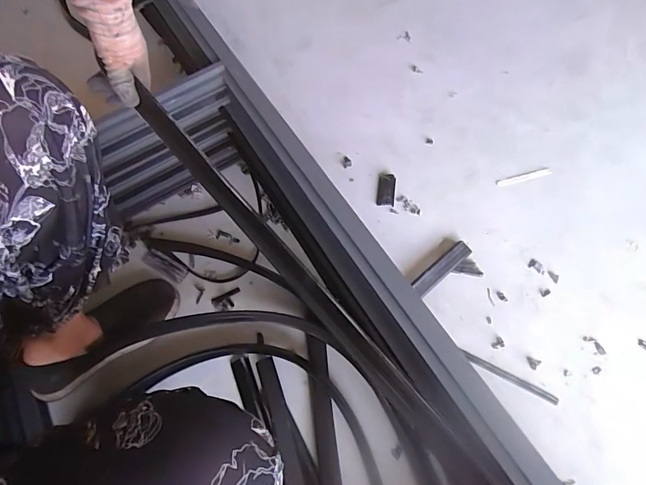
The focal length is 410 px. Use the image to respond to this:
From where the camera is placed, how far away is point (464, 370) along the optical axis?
1.501ft

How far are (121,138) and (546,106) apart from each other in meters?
0.83

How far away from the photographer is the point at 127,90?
0.47 meters

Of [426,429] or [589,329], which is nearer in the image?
[426,429]

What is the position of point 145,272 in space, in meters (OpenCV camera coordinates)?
(-0.341, 0.056, 0.767)

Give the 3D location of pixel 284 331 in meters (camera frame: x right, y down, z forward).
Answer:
(-0.066, 0.150, 0.687)

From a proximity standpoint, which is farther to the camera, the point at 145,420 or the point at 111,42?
the point at 111,42

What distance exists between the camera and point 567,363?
672 millimetres

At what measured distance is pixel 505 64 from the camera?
0.92m

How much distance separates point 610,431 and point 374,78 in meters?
0.78

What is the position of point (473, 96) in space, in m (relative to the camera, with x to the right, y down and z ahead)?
(0.323, -0.315, 0.884)

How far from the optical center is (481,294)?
2.347ft

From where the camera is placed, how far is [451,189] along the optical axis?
0.80 meters

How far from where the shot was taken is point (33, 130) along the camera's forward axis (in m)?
0.30

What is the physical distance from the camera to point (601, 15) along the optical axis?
39.51 inches

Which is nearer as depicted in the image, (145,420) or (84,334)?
(145,420)

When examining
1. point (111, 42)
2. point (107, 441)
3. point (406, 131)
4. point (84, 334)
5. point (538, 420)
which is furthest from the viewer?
point (406, 131)

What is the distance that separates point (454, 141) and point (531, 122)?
0.534ft

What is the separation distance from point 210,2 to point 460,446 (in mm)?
1178

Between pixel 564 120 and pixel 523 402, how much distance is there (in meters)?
0.57

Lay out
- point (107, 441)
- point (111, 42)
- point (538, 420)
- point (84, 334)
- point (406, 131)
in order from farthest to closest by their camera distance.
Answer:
1. point (406, 131)
2. point (538, 420)
3. point (84, 334)
4. point (111, 42)
5. point (107, 441)

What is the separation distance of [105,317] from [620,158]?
989mm

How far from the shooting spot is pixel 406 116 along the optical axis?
34.33 inches
